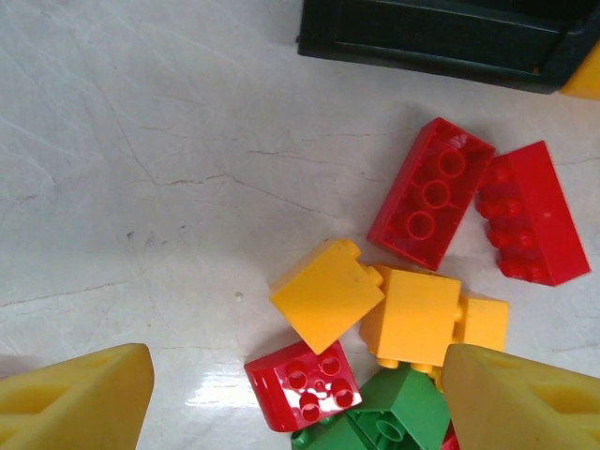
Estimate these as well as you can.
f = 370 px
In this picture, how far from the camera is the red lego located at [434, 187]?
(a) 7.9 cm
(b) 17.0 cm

b

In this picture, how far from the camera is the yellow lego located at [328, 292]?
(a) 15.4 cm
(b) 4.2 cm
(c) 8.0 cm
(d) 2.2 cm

a

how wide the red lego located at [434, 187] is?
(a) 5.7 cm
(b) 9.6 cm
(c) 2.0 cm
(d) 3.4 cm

d

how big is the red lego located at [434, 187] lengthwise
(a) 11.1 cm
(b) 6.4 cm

b

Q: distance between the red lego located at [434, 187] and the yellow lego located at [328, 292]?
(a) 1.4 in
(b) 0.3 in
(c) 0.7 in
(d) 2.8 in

d

